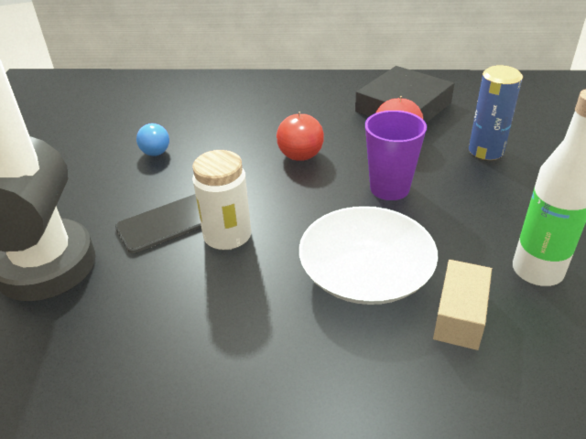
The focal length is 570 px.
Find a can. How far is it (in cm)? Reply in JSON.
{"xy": [494, 112], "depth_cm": 81.3}
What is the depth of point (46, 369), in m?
0.60
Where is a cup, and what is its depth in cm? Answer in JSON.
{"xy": [392, 155], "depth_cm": 74.3}
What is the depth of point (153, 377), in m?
0.59
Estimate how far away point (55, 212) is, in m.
0.67
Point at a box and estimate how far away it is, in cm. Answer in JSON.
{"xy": [410, 89], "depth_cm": 97.2}
